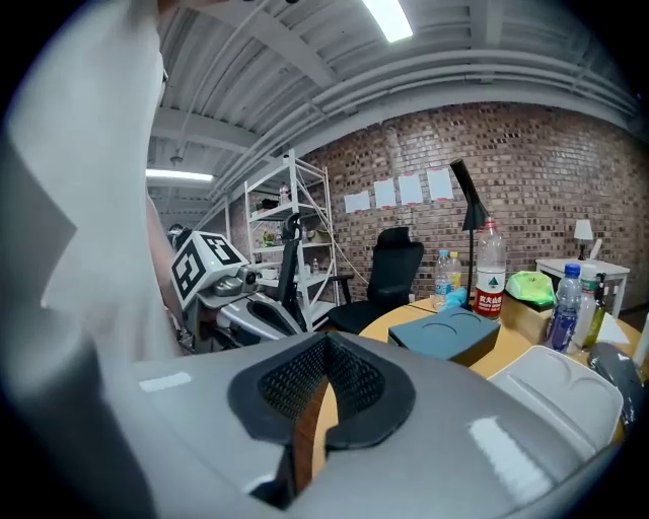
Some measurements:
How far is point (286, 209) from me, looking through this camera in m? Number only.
1.45

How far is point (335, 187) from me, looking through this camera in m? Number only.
1.78

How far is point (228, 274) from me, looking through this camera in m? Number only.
0.18

